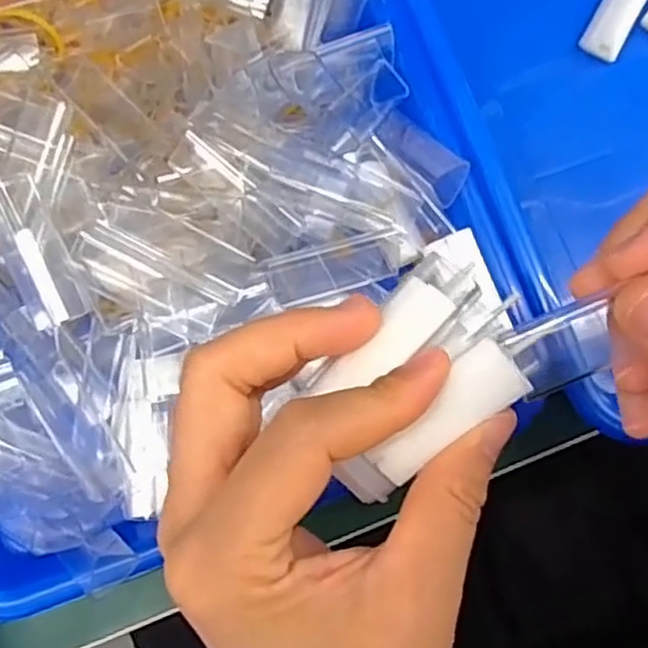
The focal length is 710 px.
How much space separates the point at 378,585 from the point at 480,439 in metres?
0.045

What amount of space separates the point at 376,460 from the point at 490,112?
0.663ft

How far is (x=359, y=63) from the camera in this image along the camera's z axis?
0.308 meters

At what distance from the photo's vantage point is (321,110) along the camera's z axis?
305mm

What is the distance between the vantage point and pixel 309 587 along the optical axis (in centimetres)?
16.6

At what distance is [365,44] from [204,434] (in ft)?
0.660

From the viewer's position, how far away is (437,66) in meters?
0.306

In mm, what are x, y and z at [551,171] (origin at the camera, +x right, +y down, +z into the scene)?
(104, -70, 333)

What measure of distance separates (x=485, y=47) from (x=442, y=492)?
0.782ft

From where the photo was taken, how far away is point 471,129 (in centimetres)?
30.1

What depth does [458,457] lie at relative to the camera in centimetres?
18.3

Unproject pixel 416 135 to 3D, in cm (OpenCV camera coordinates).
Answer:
(3.8, -7.8, 30.0)

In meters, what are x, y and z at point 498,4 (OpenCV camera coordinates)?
(0.084, -0.154, 0.351)

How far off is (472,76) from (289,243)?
127 millimetres

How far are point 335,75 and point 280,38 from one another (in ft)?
0.093

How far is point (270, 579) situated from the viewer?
6.29 inches

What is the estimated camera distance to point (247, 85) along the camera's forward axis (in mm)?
305

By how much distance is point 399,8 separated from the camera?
310 millimetres
